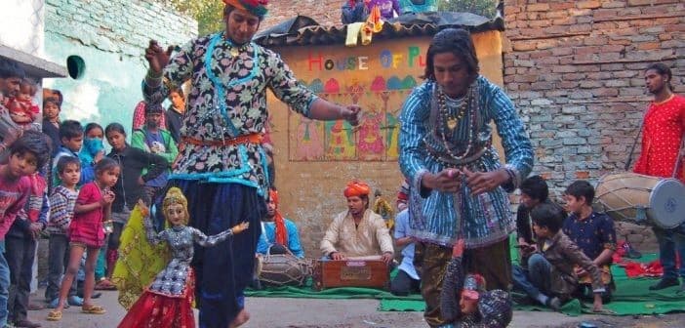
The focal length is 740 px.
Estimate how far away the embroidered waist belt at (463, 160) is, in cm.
338.1
